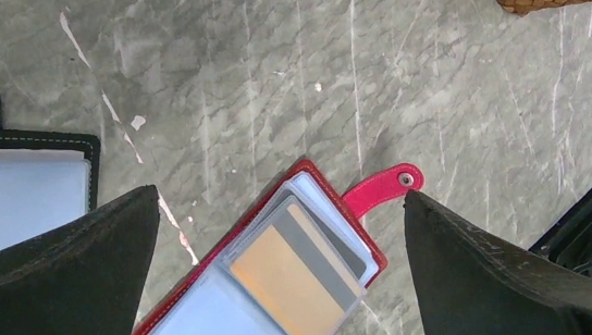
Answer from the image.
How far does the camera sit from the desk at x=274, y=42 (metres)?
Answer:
Roughly 0.276 m from the viewpoint.
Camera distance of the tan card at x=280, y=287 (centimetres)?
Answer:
I'd estimate 28.5 cm.
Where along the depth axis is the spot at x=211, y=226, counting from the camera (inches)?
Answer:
10.7 in from the camera.
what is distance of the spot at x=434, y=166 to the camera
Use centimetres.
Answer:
35.1 cm.
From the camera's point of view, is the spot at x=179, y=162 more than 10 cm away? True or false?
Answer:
True.
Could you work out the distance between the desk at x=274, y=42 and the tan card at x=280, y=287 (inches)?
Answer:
That's roughly 5.8 in.
